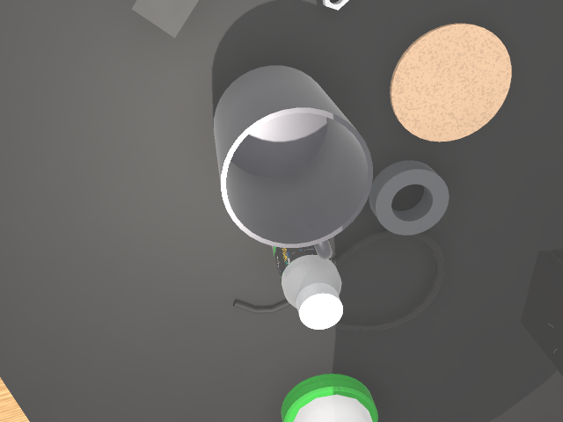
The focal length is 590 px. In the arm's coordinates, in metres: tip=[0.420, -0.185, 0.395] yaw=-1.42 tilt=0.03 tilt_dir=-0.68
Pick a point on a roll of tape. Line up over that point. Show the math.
Roll of tape: at (416, 214)
Spot straight below the gripper: (194, 20)
Error right in the picture ≈ 0.172 m
Error up in the picture ≈ -0.156 m
Picture right, in the arm's axes = (cos(yaw), sin(yaw)) = (cos(-1.42), sin(-1.42)) = (0.150, -0.989)
Picture up, in the arm's axes = (-sin(yaw), cos(yaw)) = (0.989, 0.150)
Move = error right × picture right + error up × picture up = 0.172 × (0.150, -0.989) + (-0.156) × (0.989, 0.150) = (-0.128, -0.194) m
Target = tip + move = (0.420, -0.185) + (-0.128, -0.194) = (0.292, -0.379) m
Length of the move = √((-0.128)² + (-0.194)²) = 0.232 m
Lined up already (within 0.02 m)? 0.232 ≥ 0.02, so no
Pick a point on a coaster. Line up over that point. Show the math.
Coaster: at (450, 82)
Spot straight below the gripper: (194, 20)
Error right in the picture ≈ 0.186 m
Error up in the picture ≈ -0.052 m
Picture right, in the arm's axes = (cos(yaw), sin(yaw)) = (cos(-1.42), sin(-1.42)) = (0.150, -0.989)
Picture up, in the arm's axes = (-sin(yaw), cos(yaw)) = (0.989, 0.150)
Move = error right × picture right + error up × picture up = 0.186 × (0.150, -0.989) + (-0.052) × (0.989, 0.150) = (-0.024, -0.192) m
Target = tip + move = (0.420, -0.185) + (-0.024, -0.192) = (0.396, -0.377) m
Length of the move = √((-0.024)² + (-0.192)²) = 0.193 m
Lined up already (within 0.02 m)? 0.193 ≥ 0.02, so no
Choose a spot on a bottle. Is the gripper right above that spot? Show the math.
Bottle: at (310, 285)
Spot straight below the gripper: (194, 20)
Error right in the picture ≈ 0.072 m
Error up in the picture ≈ -0.168 m
Picture right, in the arm's axes = (cos(yaw), sin(yaw)) = (cos(-1.42), sin(-1.42)) = (0.150, -0.989)
Picture up, in the arm's axes = (-sin(yaw), cos(yaw)) = (0.989, 0.150)
Move = error right × picture right + error up × picture up = 0.072 × (0.150, -0.989) + (-0.168) × (0.989, 0.150) = (-0.155, -0.096) m
Target = tip + move = (0.420, -0.185) + (-0.155, -0.096) = (0.265, -0.281) m
Length of the move = √((-0.155)² + (-0.096)²) = 0.182 m
Lined up (within 0.02 m)? 0.182 ≥ 0.02, so no
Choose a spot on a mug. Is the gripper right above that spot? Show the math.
Mug: at (288, 160)
Spot straight below the gripper: (194, 20)
Error right in the picture ≈ 0.069 m
Error up in the picture ≈ -0.108 m
Picture right, in the arm's axes = (cos(yaw), sin(yaw)) = (cos(-1.42), sin(-1.42)) = (0.150, -0.989)
Picture up, in the arm's axes = (-sin(yaw), cos(yaw)) = (0.989, 0.150)
Move = error right × picture right + error up × picture up = 0.069 × (0.150, -0.989) + (-0.108) × (0.989, 0.150) = (-0.096, -0.084) m
Target = tip + move = (0.420, -0.185) + (-0.096, -0.084) = (0.324, -0.269) m
Length of the move = √((-0.096)² + (-0.084)²) = 0.128 m
Lined up (within 0.02 m)? 0.128 ≥ 0.02, so no
